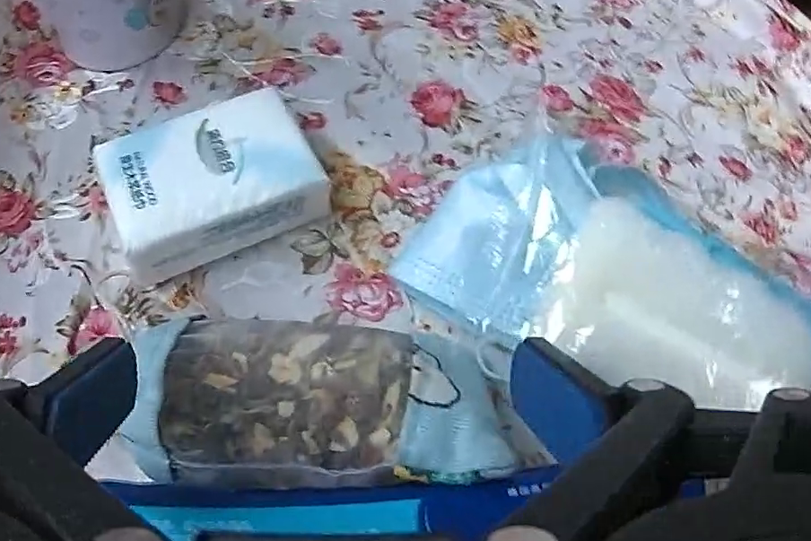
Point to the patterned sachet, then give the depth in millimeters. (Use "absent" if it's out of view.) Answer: (287, 405), 158 millimeters
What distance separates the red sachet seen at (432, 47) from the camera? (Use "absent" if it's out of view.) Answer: absent
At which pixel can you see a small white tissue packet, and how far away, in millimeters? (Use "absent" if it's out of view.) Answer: (211, 181), 215 millimeters
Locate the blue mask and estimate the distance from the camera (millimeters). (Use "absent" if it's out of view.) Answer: (483, 239), 204 millimeters
